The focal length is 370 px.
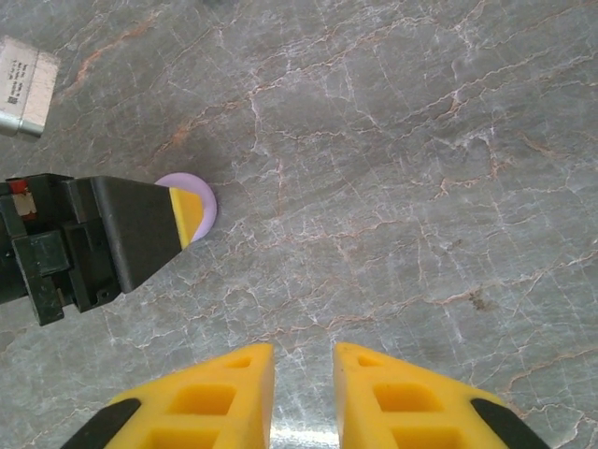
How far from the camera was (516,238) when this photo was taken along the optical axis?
0.217 metres

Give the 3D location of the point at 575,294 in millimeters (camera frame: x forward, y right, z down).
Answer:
(207, 156, 42)

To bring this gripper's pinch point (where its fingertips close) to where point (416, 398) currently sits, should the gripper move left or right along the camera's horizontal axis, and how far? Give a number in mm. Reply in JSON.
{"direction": "right", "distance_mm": 22}

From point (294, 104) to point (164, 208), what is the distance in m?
0.120

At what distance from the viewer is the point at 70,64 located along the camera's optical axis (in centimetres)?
30.9

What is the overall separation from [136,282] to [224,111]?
14.4 centimetres

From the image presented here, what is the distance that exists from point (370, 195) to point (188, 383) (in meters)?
0.189

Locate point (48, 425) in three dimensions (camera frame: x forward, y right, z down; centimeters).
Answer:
(28.4, -20.0, 16.0)

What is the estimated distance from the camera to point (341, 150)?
24.7 centimetres

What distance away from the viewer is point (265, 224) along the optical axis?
255mm

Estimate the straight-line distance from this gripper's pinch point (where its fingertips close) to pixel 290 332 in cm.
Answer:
15.7

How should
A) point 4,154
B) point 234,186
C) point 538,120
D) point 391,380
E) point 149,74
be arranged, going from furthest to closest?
point 4,154 > point 149,74 > point 234,186 > point 538,120 > point 391,380

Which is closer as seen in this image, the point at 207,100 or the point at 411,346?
the point at 411,346

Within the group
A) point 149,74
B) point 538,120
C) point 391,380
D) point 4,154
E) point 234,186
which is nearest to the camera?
point 391,380

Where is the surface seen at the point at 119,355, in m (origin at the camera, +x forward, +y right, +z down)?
(0.274, -0.139, 0.102)

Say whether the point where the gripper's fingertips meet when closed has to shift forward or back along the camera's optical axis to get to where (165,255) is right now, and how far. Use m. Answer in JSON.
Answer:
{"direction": "forward", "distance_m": 0.102}

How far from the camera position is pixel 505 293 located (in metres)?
0.216

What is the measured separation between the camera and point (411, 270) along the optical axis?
0.230m

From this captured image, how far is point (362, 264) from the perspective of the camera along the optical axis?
0.237 meters

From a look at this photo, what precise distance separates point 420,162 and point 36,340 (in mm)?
327

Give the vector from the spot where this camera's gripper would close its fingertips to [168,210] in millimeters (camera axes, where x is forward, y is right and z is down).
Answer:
(102, -72, -41)

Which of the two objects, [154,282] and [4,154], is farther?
[4,154]

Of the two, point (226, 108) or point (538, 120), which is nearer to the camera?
point (538, 120)

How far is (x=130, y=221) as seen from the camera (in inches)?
7.08

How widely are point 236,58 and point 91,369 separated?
262 mm

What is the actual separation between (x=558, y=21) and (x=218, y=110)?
22.8cm

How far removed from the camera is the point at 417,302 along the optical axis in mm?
227
